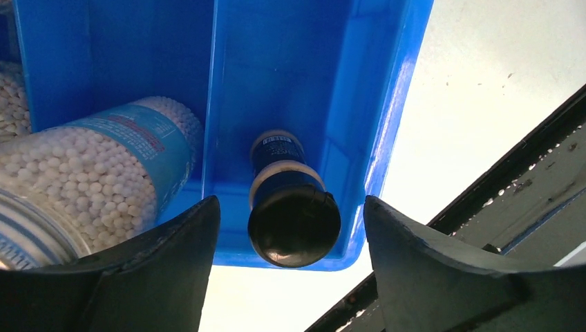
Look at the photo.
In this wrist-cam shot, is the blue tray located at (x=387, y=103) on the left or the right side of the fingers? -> right
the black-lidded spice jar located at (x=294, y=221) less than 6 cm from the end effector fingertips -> Yes.
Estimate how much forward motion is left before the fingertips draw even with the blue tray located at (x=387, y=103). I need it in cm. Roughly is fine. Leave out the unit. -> 3
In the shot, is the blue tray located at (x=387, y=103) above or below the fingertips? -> Above.
